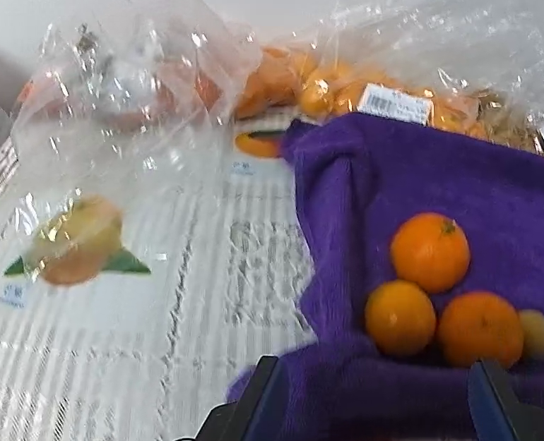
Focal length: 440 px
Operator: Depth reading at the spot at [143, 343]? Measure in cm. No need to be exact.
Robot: 19
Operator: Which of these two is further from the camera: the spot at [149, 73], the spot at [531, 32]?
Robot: spot at [531, 32]
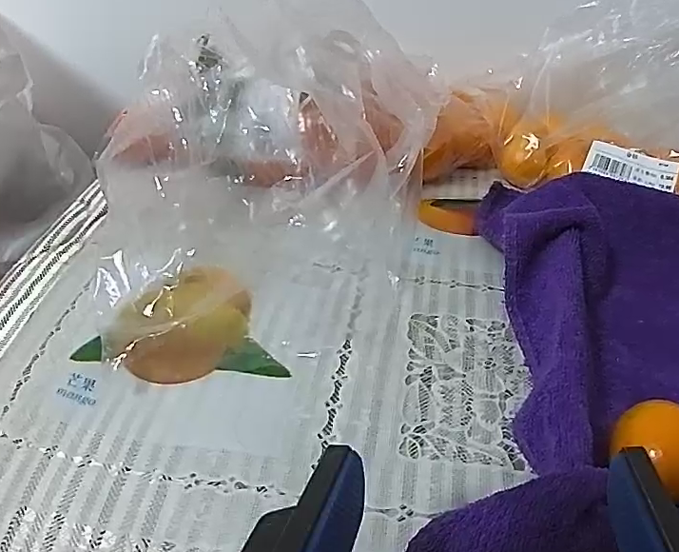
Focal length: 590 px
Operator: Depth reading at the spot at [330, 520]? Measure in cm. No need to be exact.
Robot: 9
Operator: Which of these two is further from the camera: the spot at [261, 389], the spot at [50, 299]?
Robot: spot at [50, 299]
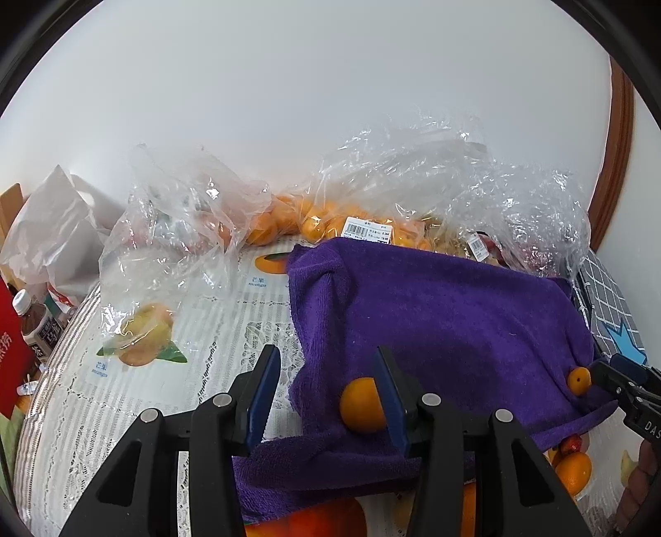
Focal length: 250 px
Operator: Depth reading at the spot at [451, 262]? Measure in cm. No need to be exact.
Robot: 26
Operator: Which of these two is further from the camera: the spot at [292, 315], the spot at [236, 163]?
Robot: spot at [236, 163]
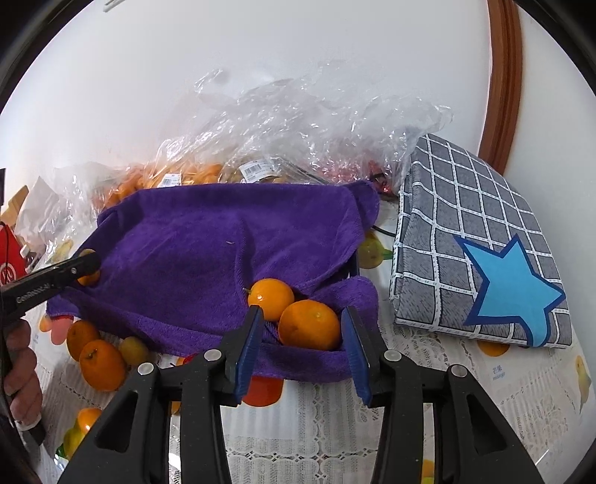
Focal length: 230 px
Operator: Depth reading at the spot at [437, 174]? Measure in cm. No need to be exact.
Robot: 25
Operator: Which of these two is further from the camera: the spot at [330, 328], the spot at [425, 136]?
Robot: spot at [425, 136]
